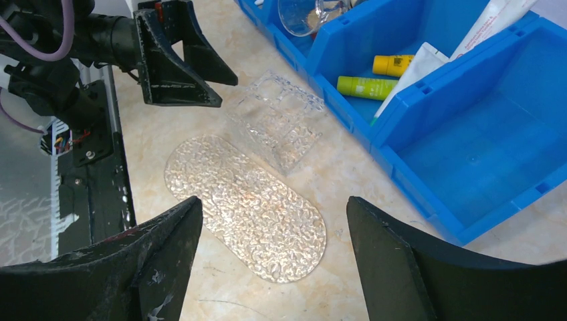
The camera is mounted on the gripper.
1. how far is the white toothpaste tube at (499, 18) in front of gripper along the direction its pointing
(in inches) A rough figure will do.
11 inches
2. tool tip to the blue bin at (451, 160), distance please
(in inches) A rough figure will do.
13 inches
3. Looking at the image, how far left or right of the fingertips is the white toothpaste tube at (499, 18), in inches? A rough figure will do.
Right by 11 inches
